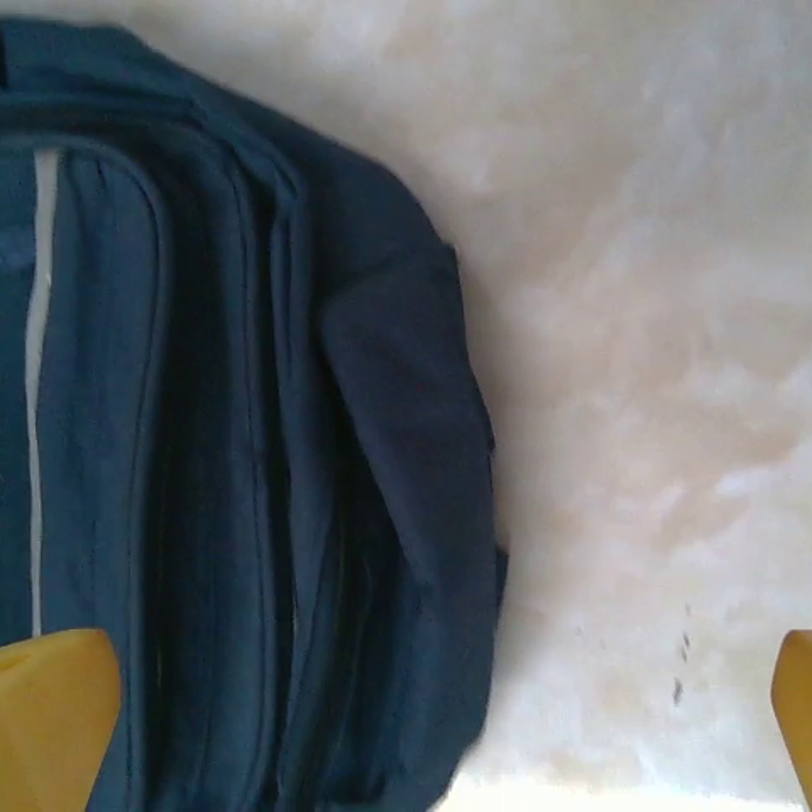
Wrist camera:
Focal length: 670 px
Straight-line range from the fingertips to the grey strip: 0.217m.
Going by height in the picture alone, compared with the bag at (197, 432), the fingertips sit lower.
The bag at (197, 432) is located 0.125m from the end effector's fingertips.
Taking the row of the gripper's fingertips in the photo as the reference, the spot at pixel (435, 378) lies above it.
